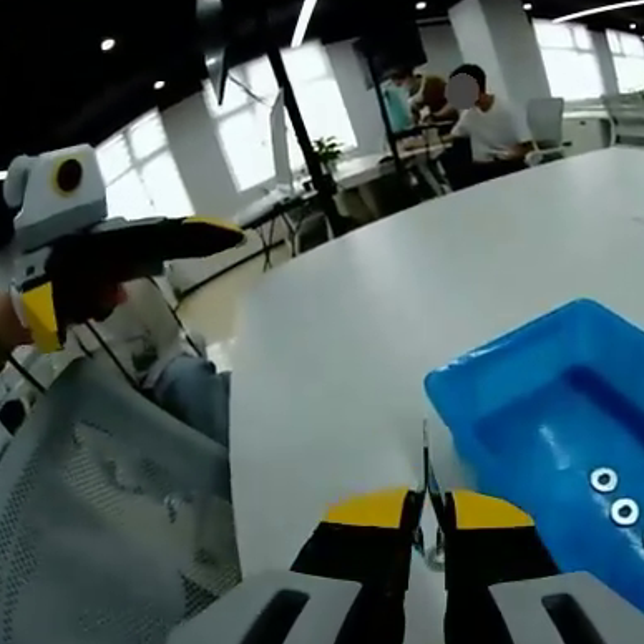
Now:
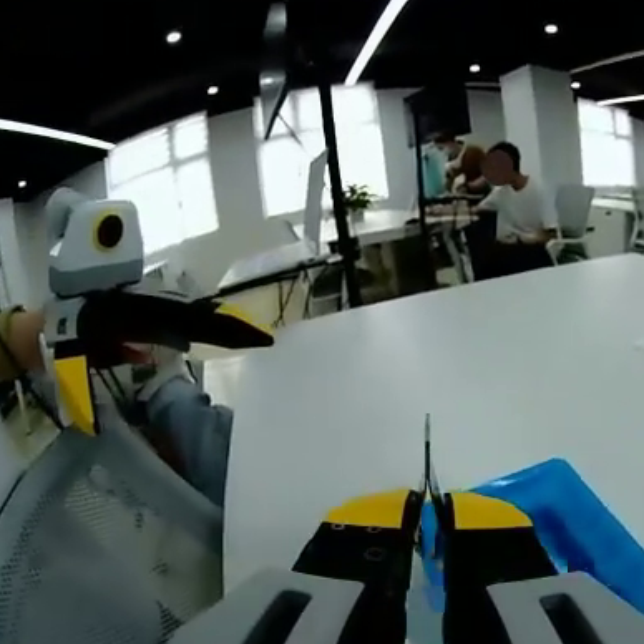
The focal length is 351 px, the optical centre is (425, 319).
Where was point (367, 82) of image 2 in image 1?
[313, 40]
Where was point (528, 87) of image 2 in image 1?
[479, 14]
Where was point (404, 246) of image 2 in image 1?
[381, 185]
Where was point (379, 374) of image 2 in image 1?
[374, 284]
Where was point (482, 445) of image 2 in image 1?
[495, 323]
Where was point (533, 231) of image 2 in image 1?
[509, 148]
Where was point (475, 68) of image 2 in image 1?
[421, 6]
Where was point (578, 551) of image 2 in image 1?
[629, 409]
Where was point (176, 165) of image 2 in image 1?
[139, 165]
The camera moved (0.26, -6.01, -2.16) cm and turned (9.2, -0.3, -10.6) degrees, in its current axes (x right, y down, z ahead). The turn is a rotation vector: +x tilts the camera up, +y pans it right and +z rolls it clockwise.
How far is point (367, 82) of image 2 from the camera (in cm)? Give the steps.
Same point in image 1: (313, 40)
Lens distortion: too large to triangulate
Estimated depth ~ 370.9 cm
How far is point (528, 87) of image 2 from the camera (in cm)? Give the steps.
Same point in image 1: (479, 14)
Lens distortion: too large to triangulate
Estimated depth ~ 300.4 cm
